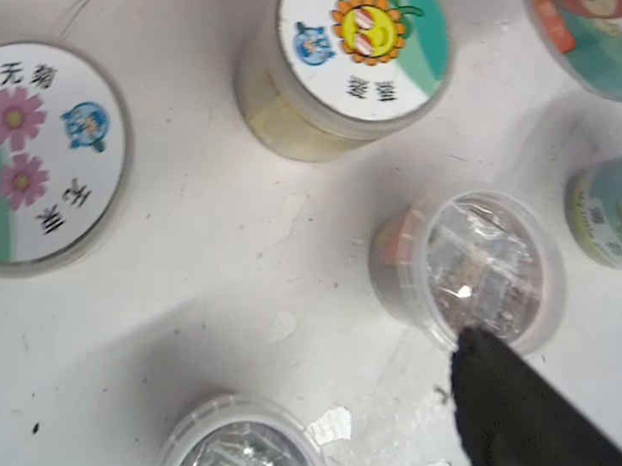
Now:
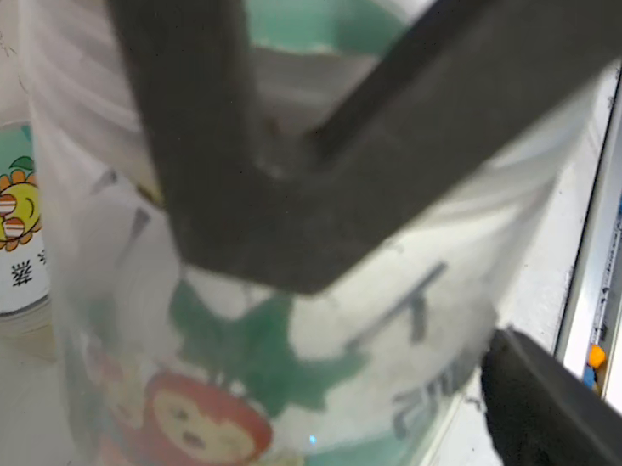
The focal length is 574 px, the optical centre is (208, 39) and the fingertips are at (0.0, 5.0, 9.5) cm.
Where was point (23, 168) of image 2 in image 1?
out of view
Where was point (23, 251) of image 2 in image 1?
[365, 70]
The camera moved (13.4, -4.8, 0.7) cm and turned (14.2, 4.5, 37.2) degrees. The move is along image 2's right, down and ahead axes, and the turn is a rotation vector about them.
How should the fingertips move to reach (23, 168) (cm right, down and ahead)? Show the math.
Match in image 1: out of view, so can't triangulate
Depth by eye ≈ 25.1 cm
Right of the camera ≈ -8.1 cm
Down from the camera ≈ 5.3 cm
Offset = (right, down, depth) - fingertips = (-8.1, 5.3, 25.1) - (0.0, 5.0, 9.5) = (-8.1, 0.3, 15.6) cm
Between the fingers? no
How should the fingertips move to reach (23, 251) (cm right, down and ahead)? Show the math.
Match in image 1: (365, 70)
Lens distortion: small
With the camera's turn undone = (365, 70) rotated by (-14.2, -4.5, -37.2) degrees = (355, 116)
Shift in x = 355 - 23 = 332 px
Pixels from centre = 355 - 208 = 147 px
Depth = (focal length × move right - pixels from centre × move ahead) / shift = (574 × 13.4 - 147 × 0.7) / 332 = (7691.6 - 102.9) / 332 = 7588.7 / 332 = 22.9 cm
Right of the camera ≈ -7.4 cm
Down from the camera ≈ 7.9 cm
Offset = (right, down, depth) - fingertips = (-7.4, 7.9, 22.9) - (0.0, 5.0, 9.5) = (-7.4, 2.9, 13.4) cm
Between the fingers? no
